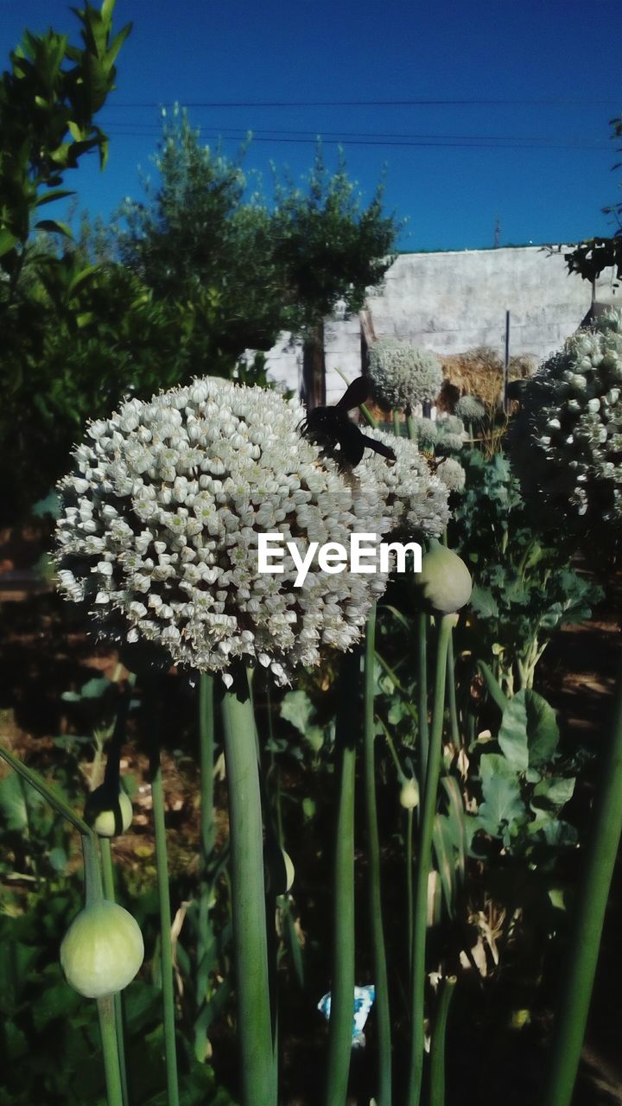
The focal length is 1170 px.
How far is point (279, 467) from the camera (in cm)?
31.1
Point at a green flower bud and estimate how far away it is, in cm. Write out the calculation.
Location: (102, 950)
Endpoints: (87, 998), (115, 903)
Size in pixels = √((115 − 87)² + (998 − 903)²) = 99 px
Physical size ≈ 2.5 cm
Distance from the camera = focal length × physical size / size in pixels = 1170 × 2.5 / 99 = 29.5 cm
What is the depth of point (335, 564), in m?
0.320
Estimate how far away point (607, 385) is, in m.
0.360
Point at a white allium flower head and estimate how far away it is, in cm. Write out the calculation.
Location: (212, 520)
Endpoints: (59, 520), (437, 530)
Size in pixels = √((437 − 59)² + (530 − 520)²) = 378 px
Physical size ≈ 10.1 cm
Distance from the camera = focal length × physical size / size in pixels = 1170 × 10.1 / 378 = 31.3 cm
